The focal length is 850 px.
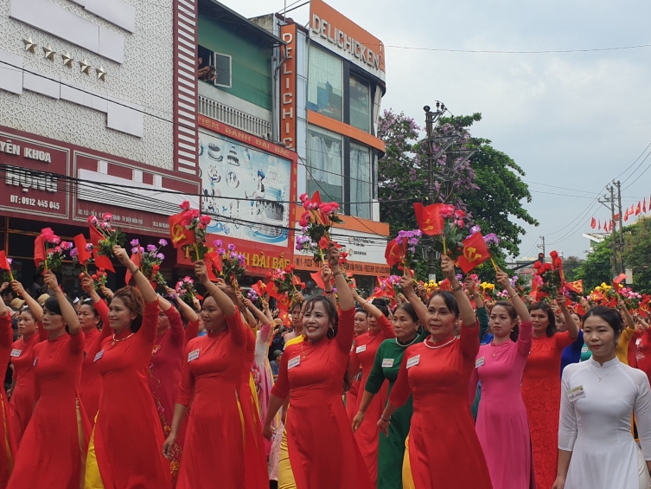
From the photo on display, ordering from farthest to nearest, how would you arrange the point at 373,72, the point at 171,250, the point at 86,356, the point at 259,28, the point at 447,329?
the point at 373,72, the point at 259,28, the point at 171,250, the point at 86,356, the point at 447,329

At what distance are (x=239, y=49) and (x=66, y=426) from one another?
21.3m

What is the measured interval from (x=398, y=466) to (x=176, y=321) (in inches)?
77.9

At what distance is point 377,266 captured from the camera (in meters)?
31.9

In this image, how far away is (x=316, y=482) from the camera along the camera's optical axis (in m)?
5.00

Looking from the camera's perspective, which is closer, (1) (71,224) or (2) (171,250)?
(1) (71,224)

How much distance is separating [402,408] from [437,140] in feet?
108

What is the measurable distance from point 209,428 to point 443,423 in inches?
56.8

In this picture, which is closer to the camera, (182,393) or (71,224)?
(182,393)

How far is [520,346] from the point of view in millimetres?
5746

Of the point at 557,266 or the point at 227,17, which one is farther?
the point at 227,17

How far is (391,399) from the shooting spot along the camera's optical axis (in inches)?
215

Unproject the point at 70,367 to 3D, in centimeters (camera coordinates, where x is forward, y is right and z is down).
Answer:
(575, -173, 83)

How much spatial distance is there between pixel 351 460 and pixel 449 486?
668 millimetres

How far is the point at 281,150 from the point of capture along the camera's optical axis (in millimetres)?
26063

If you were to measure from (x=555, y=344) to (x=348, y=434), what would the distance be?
261 cm

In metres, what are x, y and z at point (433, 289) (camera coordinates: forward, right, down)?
(8.58, 1.08, 0.45)

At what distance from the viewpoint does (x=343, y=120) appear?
3047 cm

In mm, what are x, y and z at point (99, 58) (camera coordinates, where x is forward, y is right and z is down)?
(18701, -5019, -4134)

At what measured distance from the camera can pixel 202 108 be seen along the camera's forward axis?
23.5 m

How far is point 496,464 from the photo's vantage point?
5809 millimetres

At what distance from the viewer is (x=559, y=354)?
23.4 ft

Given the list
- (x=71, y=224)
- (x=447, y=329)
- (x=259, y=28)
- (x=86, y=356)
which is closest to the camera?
(x=447, y=329)
